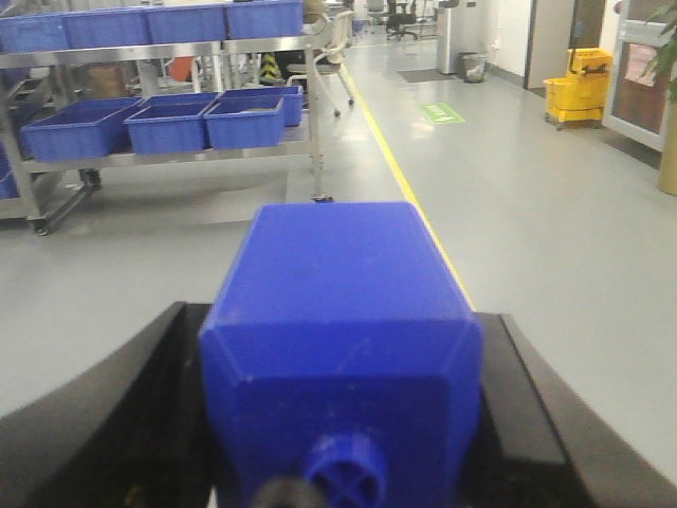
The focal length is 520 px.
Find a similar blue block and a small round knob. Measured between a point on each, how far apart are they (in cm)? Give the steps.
Similar blue block: pixel (339, 266), depth ~ 9.5 cm
Small round knob: pixel (344, 470), depth ~ 7.5 cm
Difference across the image ~ 2.8 cm
Depth difference = 9.5 - 7.5 = 2.0 cm
Total distance = sqrt(difference across the image**2 + depth difference**2) = sqrt(2.8**2 + 2.0**2) = 3.4 cm
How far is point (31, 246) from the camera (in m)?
2.567
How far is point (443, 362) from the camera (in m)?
0.074
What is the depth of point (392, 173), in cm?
317.4
